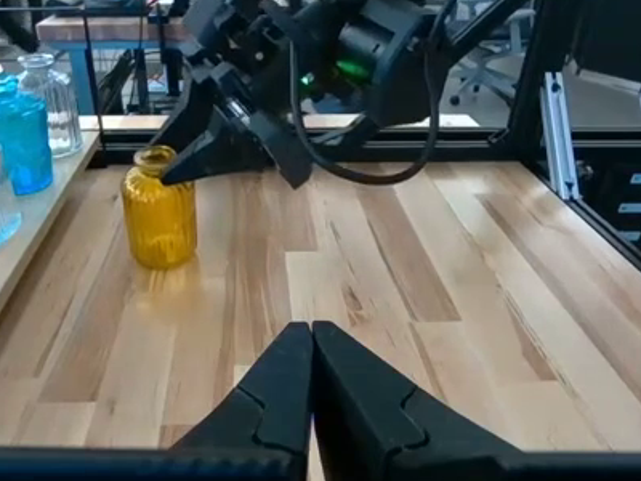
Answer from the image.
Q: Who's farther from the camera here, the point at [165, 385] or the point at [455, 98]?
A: point at [455, 98]
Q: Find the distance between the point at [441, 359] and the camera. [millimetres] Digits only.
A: 377
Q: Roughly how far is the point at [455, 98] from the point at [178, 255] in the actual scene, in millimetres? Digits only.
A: 3447
